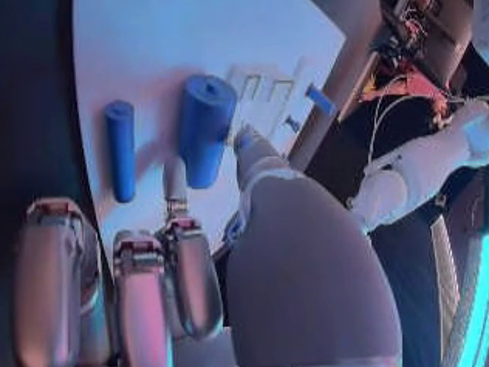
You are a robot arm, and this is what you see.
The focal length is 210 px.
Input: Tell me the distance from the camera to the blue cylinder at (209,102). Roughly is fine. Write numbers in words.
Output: Eleven centimetres
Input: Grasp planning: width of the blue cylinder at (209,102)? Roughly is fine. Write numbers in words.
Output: Three centimetres
